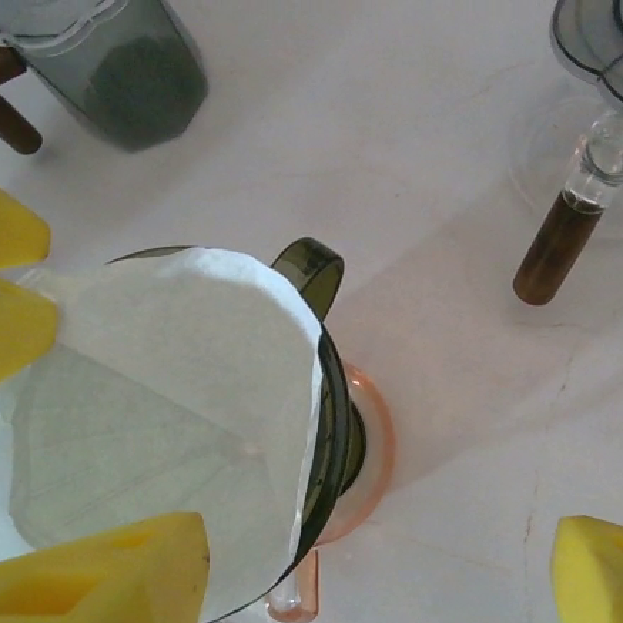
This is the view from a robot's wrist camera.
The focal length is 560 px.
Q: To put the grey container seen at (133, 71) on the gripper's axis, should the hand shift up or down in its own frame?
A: up
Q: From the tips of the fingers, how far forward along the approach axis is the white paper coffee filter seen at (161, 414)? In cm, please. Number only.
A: 9.3
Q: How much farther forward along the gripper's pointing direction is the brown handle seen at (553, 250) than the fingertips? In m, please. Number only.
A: 0.176
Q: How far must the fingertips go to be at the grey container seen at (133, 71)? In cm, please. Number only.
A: 31.7
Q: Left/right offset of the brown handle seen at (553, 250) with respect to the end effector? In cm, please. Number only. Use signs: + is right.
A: 7.9
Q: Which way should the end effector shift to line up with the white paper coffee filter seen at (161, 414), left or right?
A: left
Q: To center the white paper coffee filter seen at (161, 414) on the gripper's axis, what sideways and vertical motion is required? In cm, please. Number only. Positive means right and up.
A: -7.5, -3.7
